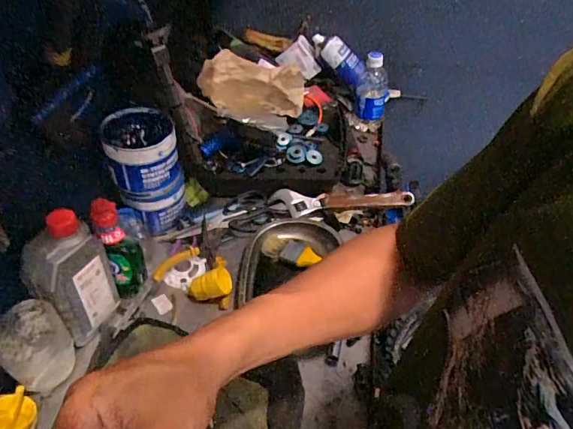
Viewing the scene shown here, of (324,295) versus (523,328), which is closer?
(523,328)

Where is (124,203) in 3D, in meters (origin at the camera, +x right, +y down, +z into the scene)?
(-0.242, -0.016, 0.631)

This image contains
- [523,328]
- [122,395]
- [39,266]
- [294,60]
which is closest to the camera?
[523,328]

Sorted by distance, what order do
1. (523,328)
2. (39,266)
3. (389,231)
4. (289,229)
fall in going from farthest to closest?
(289,229) > (39,266) > (389,231) > (523,328)

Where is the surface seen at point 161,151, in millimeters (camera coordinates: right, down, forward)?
(-171, -87, 581)

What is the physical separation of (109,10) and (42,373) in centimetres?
44.3

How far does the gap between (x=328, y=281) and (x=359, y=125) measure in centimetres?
64.6

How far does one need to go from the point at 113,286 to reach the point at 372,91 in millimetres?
640

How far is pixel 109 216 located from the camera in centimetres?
52.0

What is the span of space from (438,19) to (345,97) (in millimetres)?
247

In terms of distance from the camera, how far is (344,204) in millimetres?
723

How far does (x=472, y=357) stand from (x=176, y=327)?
16.04 inches

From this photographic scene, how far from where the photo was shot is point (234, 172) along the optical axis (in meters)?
0.76

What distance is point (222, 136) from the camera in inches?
29.46

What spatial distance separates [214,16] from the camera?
0.83 meters

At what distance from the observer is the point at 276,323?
0.33 meters

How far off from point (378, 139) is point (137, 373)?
2.485 feet

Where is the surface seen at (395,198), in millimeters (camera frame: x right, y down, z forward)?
(185, -27, 718)

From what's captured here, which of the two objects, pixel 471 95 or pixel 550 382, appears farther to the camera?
pixel 471 95

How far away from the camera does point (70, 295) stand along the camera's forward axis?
48.9cm

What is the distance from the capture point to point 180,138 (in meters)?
0.70

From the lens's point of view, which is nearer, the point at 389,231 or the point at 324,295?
the point at 324,295

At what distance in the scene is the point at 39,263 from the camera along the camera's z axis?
45.4cm
